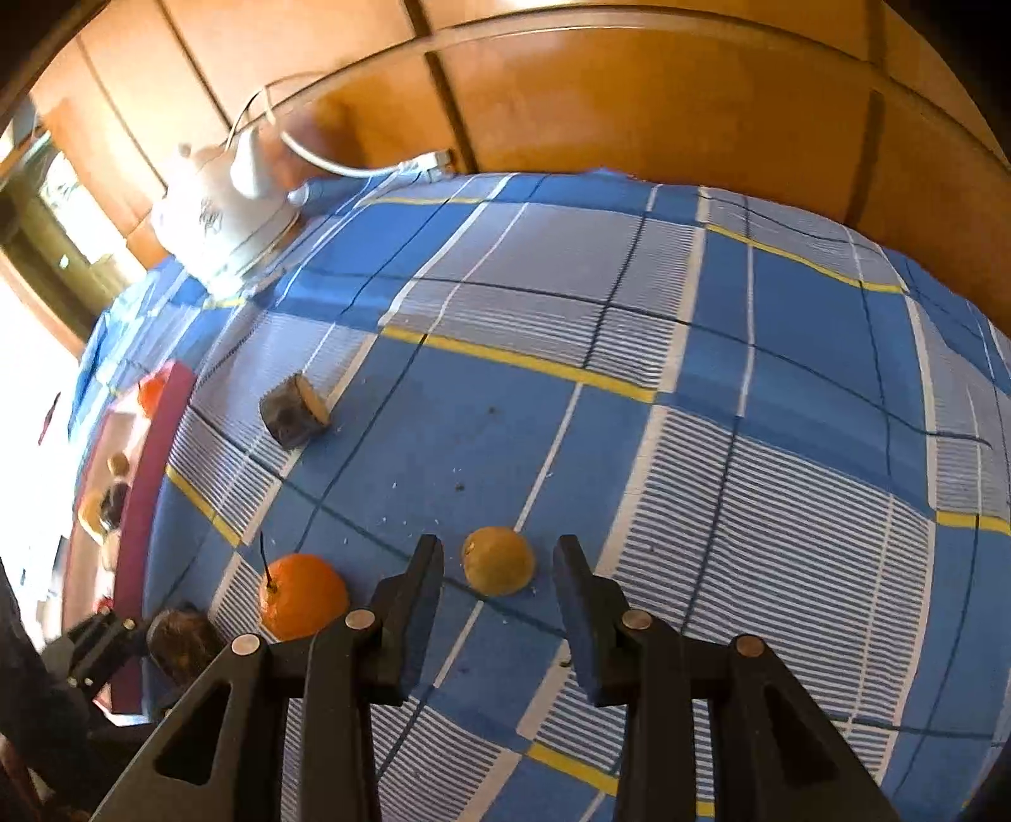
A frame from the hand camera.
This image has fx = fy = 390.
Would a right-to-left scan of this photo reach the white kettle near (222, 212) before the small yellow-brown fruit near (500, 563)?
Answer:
no
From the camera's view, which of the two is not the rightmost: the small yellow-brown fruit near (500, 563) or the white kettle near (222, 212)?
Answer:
the white kettle
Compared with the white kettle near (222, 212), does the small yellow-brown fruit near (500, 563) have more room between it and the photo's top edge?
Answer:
yes
